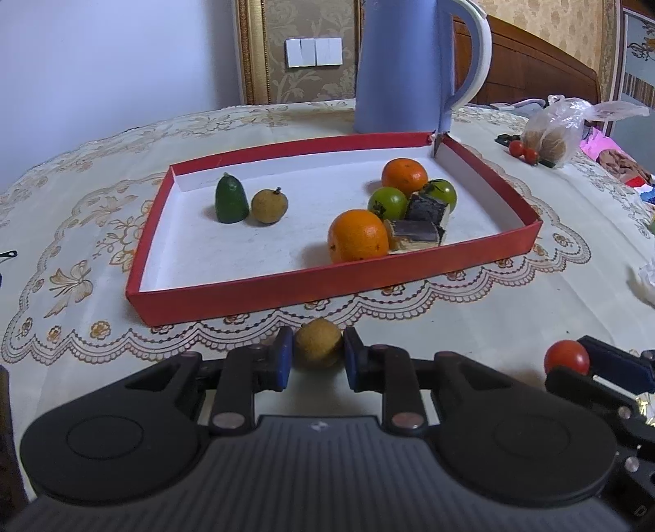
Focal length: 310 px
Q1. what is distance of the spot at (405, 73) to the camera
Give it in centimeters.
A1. It's about 32.9 cm away.

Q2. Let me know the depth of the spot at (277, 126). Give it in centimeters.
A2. Close to 46.1 cm.

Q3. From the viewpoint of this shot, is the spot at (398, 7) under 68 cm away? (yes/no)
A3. yes

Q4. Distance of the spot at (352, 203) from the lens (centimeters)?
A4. 27.5 cm or so.

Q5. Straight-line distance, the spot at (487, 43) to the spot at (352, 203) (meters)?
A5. Best guess: 0.278 m.

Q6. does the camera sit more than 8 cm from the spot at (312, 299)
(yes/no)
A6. yes

